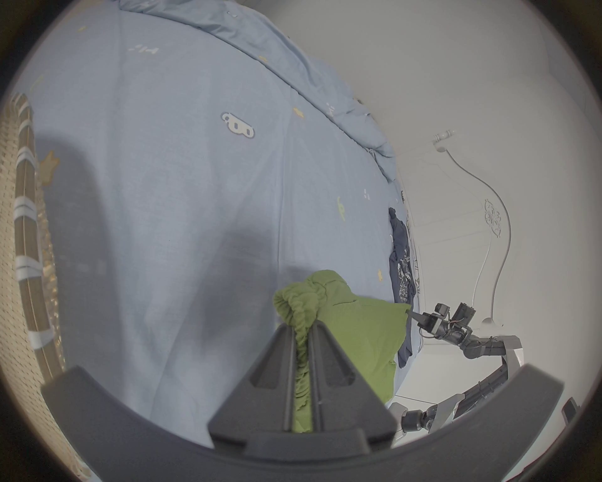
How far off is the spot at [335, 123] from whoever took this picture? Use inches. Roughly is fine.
around 17 inches
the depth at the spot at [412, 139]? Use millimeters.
around 1017 millimeters
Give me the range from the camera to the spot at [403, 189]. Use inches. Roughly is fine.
around 41 inches
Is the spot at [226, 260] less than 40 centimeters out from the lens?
yep
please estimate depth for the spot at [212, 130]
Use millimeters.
around 155 millimeters
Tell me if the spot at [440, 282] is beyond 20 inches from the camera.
yep
